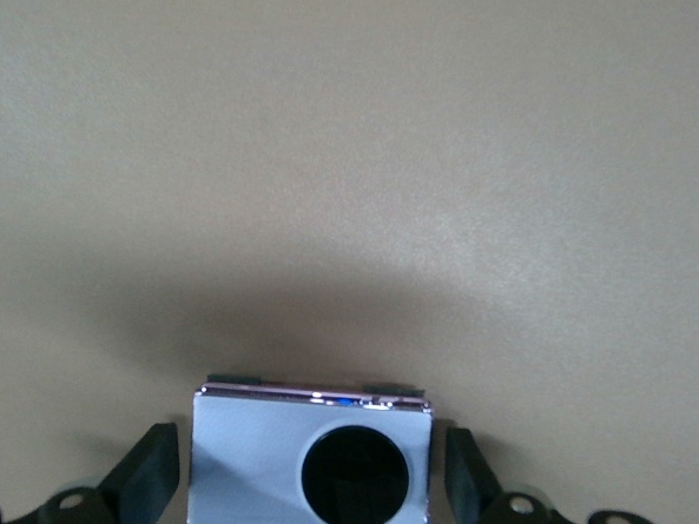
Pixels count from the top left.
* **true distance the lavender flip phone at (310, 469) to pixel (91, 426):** 81mm
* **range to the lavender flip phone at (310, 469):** 135mm
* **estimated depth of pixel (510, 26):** 154mm
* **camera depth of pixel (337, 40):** 156mm
